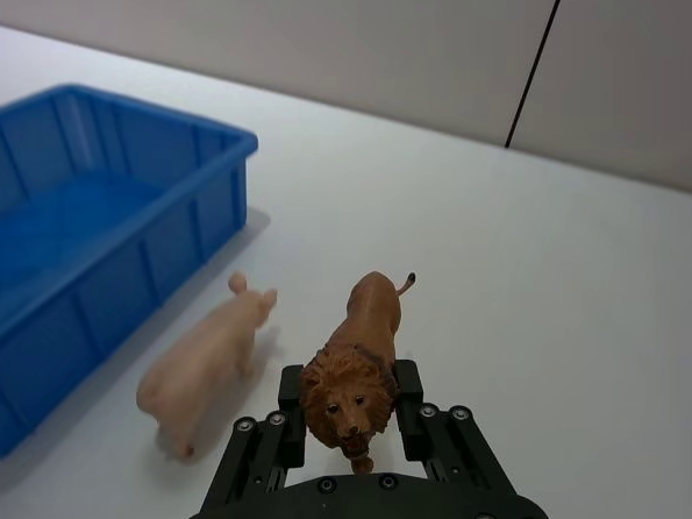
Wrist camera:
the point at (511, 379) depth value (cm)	27.2
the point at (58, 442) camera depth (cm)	21.4
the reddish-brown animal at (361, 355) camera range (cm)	15.9
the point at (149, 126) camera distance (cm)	34.6
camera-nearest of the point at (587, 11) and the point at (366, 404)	point at (366, 404)
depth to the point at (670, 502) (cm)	22.5
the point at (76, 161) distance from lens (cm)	37.8
